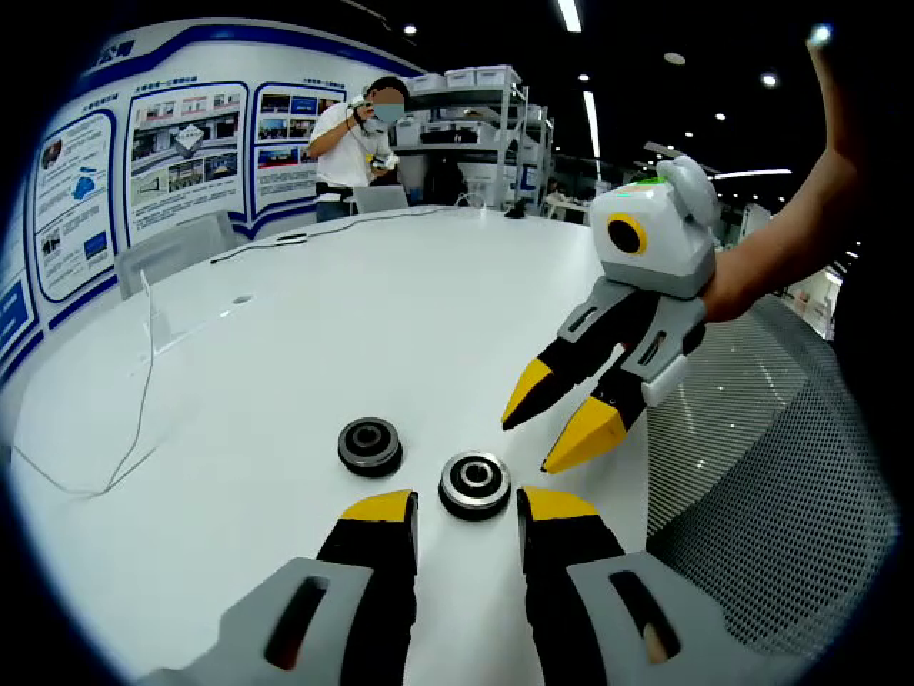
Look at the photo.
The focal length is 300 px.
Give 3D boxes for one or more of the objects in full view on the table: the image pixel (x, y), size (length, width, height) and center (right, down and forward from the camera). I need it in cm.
1. black metal bearing: [474, 485], [4.0, 4.0, 2.2], [1.1, 8.8, 16.9] cm
2. black metal bearing: [367, 446], [4.1, 3.9, 2.2], [-5.8, 7.2, 19.1] cm

